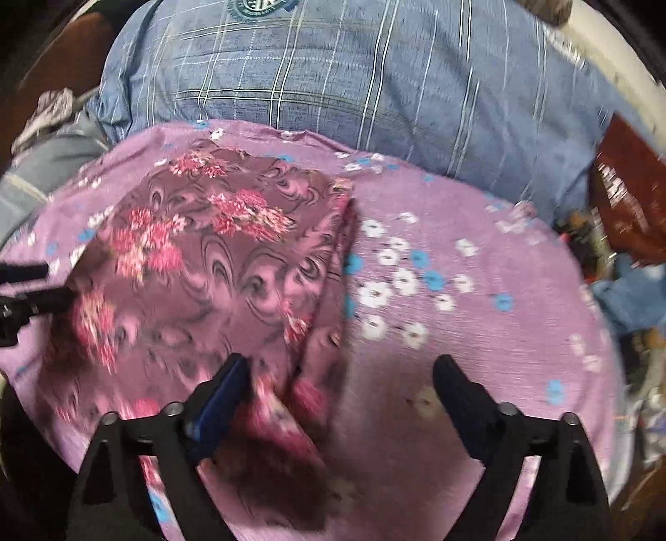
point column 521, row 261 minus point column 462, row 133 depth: -72 mm.
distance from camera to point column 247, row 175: 200 mm.
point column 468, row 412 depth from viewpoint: 71 mm.
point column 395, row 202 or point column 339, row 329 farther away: Point column 395, row 202.
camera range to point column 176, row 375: 102 mm.
